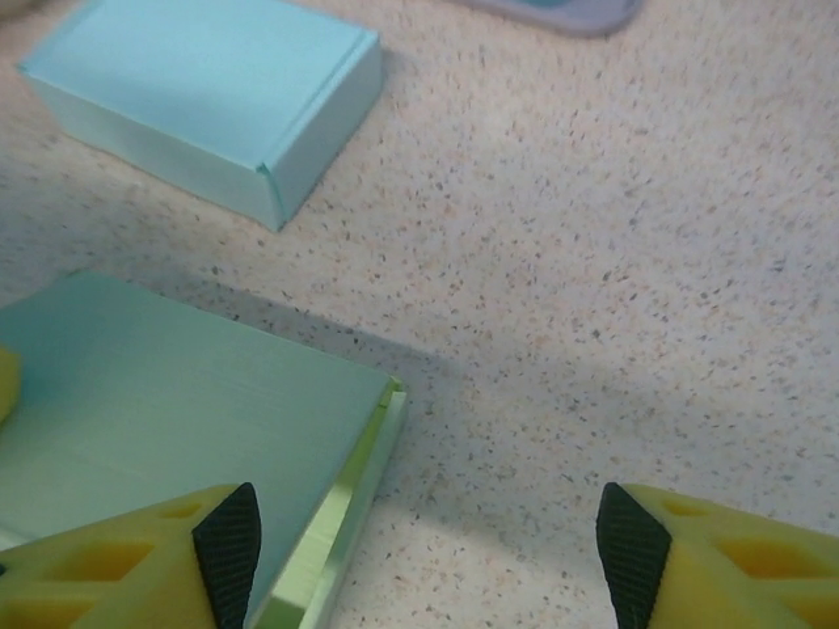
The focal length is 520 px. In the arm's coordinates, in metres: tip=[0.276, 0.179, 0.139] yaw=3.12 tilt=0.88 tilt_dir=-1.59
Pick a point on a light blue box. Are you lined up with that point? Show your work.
Light blue box: at (234, 98)
Spot straight below the gripper: (428, 531)
Offset right in the picture ~ -0.092 m
Offset up in the picture ~ 0.190 m
Picture right, in the arm's axes = (cos(yaw), sin(yaw)) = (cos(3.12), sin(3.12)) = (-1.000, 0.022)
Picture up, in the arm's axes = (-sin(yaw), cos(yaw)) = (-0.022, -1.000)
Move = offset right * picture right + offset up * picture up = -0.092 * (-1.000, 0.022) + 0.190 * (-0.022, -1.000) = (0.088, -0.192) m
Target = tip + move = (0.276, 0.179) + (0.088, -0.192) = (0.364, -0.013) m
Distance to move = sqrt(0.088**2 + (-0.192)**2) = 0.211 m
Lined up (within 0.02 m)? 0.211 >= 0.02, so no
